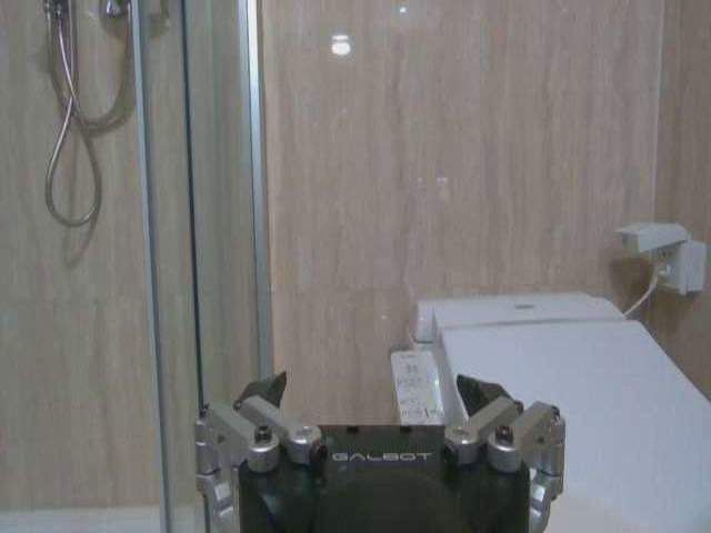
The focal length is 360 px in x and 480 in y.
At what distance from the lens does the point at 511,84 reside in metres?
0.960

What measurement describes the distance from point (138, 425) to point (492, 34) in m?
1.228

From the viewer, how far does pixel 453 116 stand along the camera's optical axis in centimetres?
96.9

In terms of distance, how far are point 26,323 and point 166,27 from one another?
2.628 feet

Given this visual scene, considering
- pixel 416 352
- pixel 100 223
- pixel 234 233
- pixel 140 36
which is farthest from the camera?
pixel 100 223

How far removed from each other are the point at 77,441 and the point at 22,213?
1.540ft

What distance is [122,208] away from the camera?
0.941m

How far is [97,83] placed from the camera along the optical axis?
0.925 metres

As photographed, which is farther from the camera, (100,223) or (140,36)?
(100,223)

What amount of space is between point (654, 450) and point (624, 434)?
0.121 ft

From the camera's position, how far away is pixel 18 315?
948 millimetres

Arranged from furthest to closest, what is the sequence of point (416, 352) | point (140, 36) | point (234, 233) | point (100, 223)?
1. point (100, 223)
2. point (234, 233)
3. point (416, 352)
4. point (140, 36)

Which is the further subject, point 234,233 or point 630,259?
point 630,259

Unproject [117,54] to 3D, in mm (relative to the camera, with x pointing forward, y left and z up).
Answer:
(922, 620, 425)

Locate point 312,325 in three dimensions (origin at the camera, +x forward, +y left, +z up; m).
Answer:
(0.972, 0.123, -0.104)

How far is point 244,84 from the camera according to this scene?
0.916m

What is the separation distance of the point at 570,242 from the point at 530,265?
115mm

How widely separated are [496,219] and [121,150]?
997 millimetres

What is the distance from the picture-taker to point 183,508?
0.548 meters

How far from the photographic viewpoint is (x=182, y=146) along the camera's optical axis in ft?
1.828

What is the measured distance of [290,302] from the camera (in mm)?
970

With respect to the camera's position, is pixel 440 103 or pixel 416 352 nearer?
pixel 416 352

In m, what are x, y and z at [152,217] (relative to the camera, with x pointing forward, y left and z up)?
(0.501, 0.286, 0.060)
